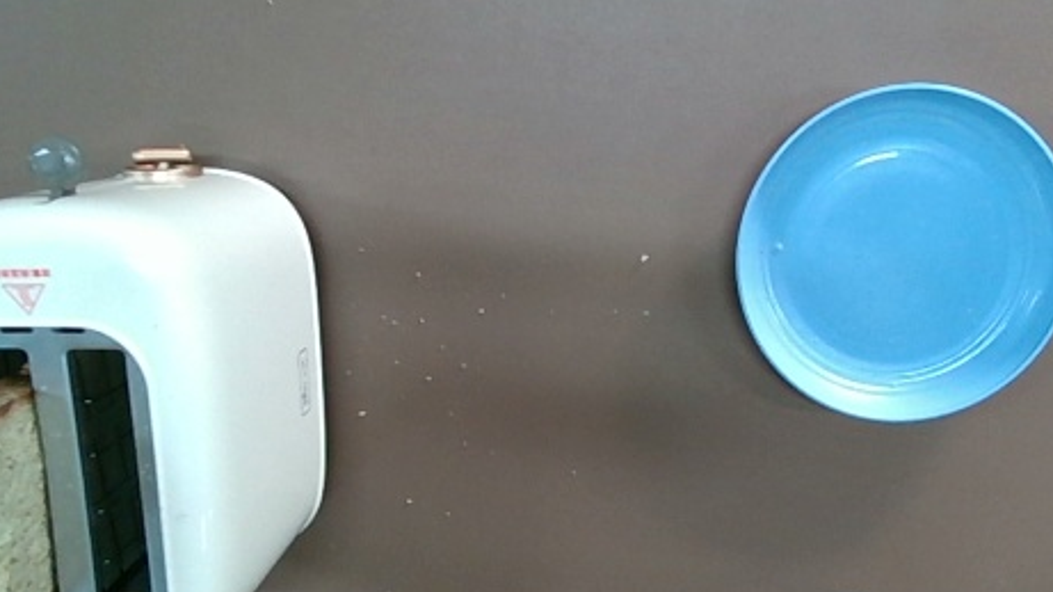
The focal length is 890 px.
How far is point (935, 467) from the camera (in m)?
0.564
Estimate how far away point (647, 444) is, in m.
0.557
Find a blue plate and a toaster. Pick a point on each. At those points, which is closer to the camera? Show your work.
Blue plate: pixel (912, 238), depth ≈ 52.7 cm
Toaster: pixel (149, 293), depth ≈ 36.5 cm
Comparison: 36.5 < 52.7
Closer to the camera: toaster
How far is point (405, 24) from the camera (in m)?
0.502
